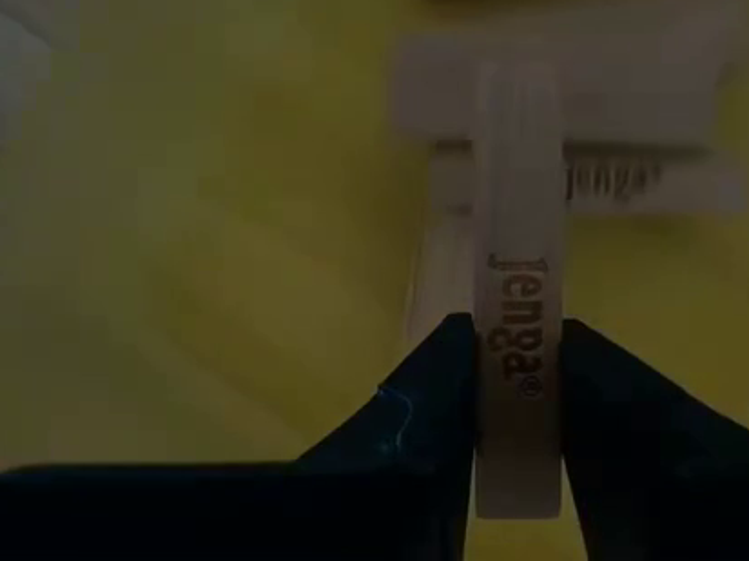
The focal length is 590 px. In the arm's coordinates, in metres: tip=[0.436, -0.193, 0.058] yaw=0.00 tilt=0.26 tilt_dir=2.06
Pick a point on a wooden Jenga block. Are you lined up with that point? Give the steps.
Wooden Jenga block: pixel (515, 360)
Spot straight below the gripper: (519, 336)
Error right in the picture: about 0.000 m
Error up in the picture: about 0.000 m
Picture right, in the arm's axes = (cos(yaw), sin(yaw)) = (cos(0.00), sin(0.00)) = (1.000, 0.000)
Picture up, in the arm's axes = (-sin(yaw), cos(yaw)) = (0.000, 1.000)
Move = error right * picture right + error up * picture up = 0.000 * (1.000, 0.000) + 0.000 * (0.000, 1.000) = (0.000, 0.000) m
New position = tip + move = (0.436, -0.193) + (0.000, 0.000) = (0.436, -0.193) m
Length of the move = sqrt(0.000^2 + 0.000^2) = 0.000 m
Lined up (within 0.02 m)? 0.000 < 0.02, so yes
